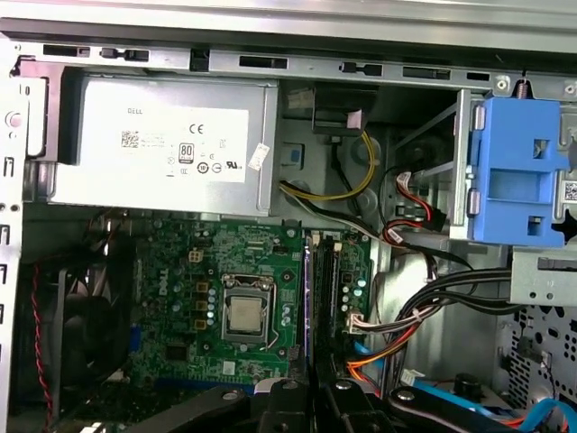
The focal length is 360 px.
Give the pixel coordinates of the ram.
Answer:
[306, 303]

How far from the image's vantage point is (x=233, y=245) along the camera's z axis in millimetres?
353

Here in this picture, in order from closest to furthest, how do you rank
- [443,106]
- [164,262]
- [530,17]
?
[530,17], [443,106], [164,262]

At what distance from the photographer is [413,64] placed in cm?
19.8

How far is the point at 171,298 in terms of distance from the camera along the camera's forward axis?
35.4 cm

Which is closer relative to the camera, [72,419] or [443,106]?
[443,106]

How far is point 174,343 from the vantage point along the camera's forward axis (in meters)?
0.353

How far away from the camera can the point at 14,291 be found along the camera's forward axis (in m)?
0.198

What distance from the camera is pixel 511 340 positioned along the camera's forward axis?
35.6cm

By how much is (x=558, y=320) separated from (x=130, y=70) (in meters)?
0.371

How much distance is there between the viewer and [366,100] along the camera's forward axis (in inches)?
8.25

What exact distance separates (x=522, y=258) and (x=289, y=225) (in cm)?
20.4

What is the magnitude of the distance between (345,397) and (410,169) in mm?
233

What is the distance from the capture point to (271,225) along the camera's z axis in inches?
13.91

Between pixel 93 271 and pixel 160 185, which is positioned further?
pixel 93 271

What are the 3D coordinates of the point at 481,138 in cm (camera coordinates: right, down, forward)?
(11.1, -4.7, 20.2)

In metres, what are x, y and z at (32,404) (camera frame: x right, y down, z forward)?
(-0.153, 0.111, 0.213)

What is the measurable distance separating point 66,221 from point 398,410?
0.795 ft
